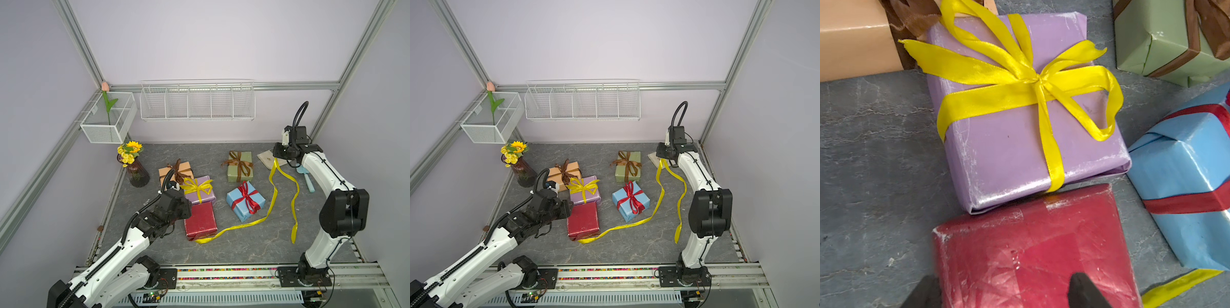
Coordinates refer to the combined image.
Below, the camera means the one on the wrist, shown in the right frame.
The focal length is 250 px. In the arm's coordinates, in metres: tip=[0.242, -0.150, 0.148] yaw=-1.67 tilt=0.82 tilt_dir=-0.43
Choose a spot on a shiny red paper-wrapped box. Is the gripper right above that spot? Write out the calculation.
Shiny red paper-wrapped box: pixel (1025, 307)
Where the gripper would land: (967, 268)
Error right in the image ≈ 0.036 m
Error up in the image ≈ -0.023 m
Image right, in the arm's axes = (cos(yaw), sin(yaw)) = (cos(-1.67), sin(-1.67)) = (-0.099, -0.995)
Image up, in the arm's axes = (-sin(yaw), cos(yaw)) = (0.995, -0.099)
Move = error right · image right + error up · image up = 0.036 · (-0.099, -0.995) + (-0.023) · (0.995, -0.099) = (-0.026, -0.034) m
Target = tip + move = (0.242, -0.150) + (-0.026, -0.034) = (0.216, -0.184) m
Distance to move = √((-0.026)² + (-0.034)²) = 0.043 m
Lined up (within 0.02 m)? 0.043 ≥ 0.02, so no
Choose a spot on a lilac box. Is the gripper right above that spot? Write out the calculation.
Lilac box: pixel (998, 152)
Where the gripper would land: (967, 268)
Error right in the image ≈ 0.018 m
Error up in the image ≈ 0.067 m
Image right, in the arm's axes = (cos(yaw), sin(yaw)) = (cos(-1.67), sin(-1.67)) = (-0.099, -0.995)
Image up, in the arm's axes = (-sin(yaw), cos(yaw)) = (0.995, -0.099)
Move = error right · image right + error up · image up = 0.018 · (-0.099, -0.995) + 0.067 · (0.995, -0.099) = (0.065, -0.025) m
Target = tip + move = (0.242, -0.150) + (0.065, -0.025) = (0.307, -0.175) m
Distance to move = √(0.065² + (-0.025)²) = 0.070 m
Lined up (within 0.02 m)? 0.070 ≥ 0.02, so no
